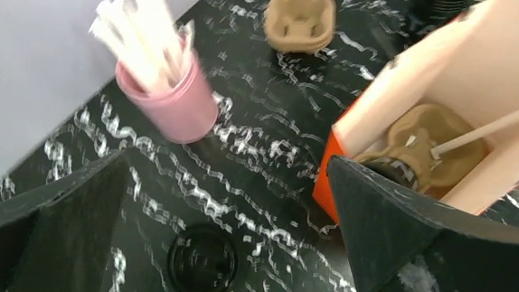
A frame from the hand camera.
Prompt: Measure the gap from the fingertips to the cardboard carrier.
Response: 0.379m, roughly.

